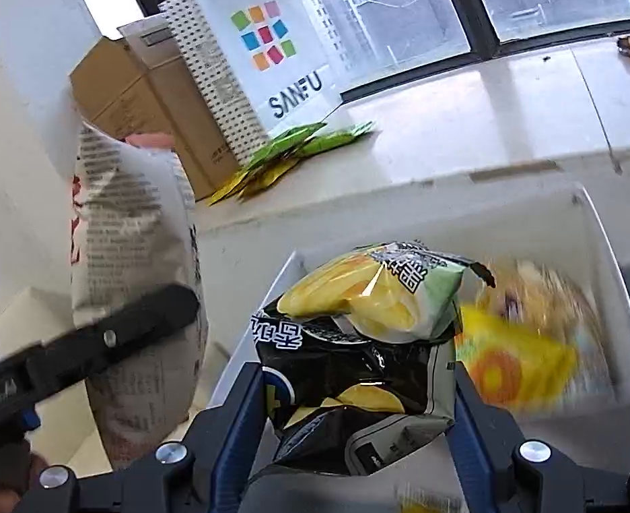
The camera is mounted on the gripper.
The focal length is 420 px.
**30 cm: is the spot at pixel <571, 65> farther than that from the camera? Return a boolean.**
true

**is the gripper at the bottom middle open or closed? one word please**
open

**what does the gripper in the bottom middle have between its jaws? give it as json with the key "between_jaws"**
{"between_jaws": "snack bag"}

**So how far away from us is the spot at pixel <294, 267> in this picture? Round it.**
Depth: 42 cm.

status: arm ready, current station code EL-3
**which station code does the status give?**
the station code is EL-3.

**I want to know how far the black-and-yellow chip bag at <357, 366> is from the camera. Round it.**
The depth is 10 cm.

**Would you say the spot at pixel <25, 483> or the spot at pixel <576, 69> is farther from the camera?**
The spot at pixel <576, 69> is farther.

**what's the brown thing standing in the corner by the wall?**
a cardboard box

